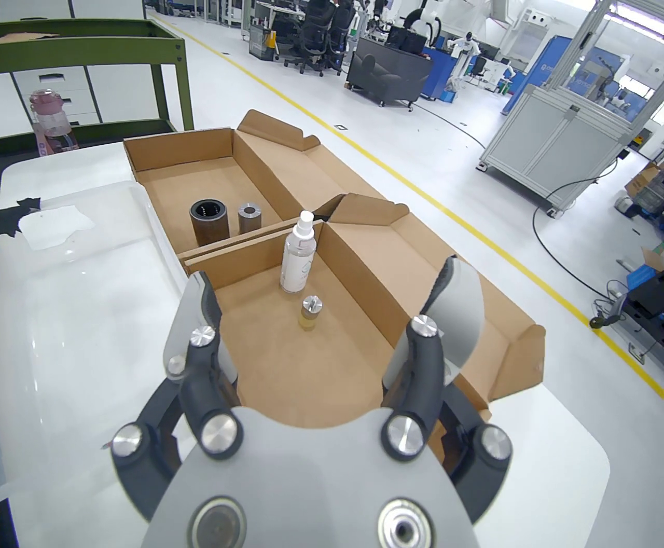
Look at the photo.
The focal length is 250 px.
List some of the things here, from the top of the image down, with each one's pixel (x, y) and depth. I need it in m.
- black office chair: [345, 12], 3.227 m
- black office chair: [309, 49], 3.529 m
- black office chair: [477, 71], 5.774 m
- gray metal cabinet: [91, 94], 1.401 m
- open cardboard box: [268, 162], 0.480 m
- small metal cylinder: [249, 214], 0.399 m
- small metal cylinder: [209, 217], 0.350 m
- white spray bottle: [300, 245], 0.305 m
- open cardboard box: [374, 269], 0.360 m
- small metal cylinder: [312, 305], 0.318 m
- small metal cylinder: [221, 521], 0.044 m
- small metal cylinder: [402, 523], 0.044 m

